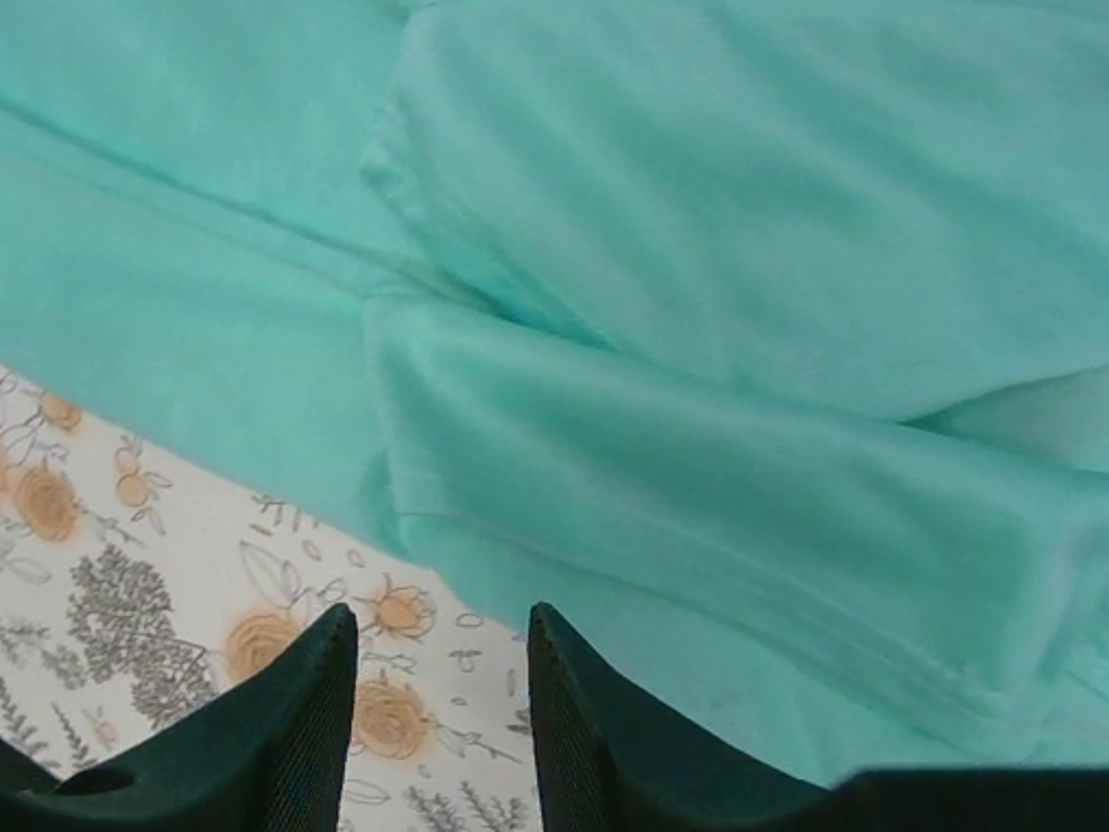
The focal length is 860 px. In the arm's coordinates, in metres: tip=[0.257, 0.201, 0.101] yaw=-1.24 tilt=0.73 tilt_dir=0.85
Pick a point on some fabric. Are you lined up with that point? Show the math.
Fabric: at (756, 236)
Spot straight below the gripper: (554, 525)
Error right in the image ≈ 0.040 m
Error up in the image ≈ 0.067 m
Image right, in the arm's axes = (cos(yaw), sin(yaw)) = (cos(-1.24), sin(-1.24)) = (0.325, -0.946)
Image up, in the arm's axes = (-sin(yaw), cos(yaw)) = (0.946, 0.325)
Move = error right * image right + error up * image up = 0.040 * (0.325, -0.946) + 0.067 * (0.946, 0.325) = (0.076, -0.016) m
Target = tip + move = (0.257, 0.201) + (0.076, -0.016) = (0.333, 0.185) m
Length of the move = sqrt(0.076^2 + (-0.016)^2) = 0.078 m
Lined up (within 0.02 m)? 0.078 >= 0.02, so no
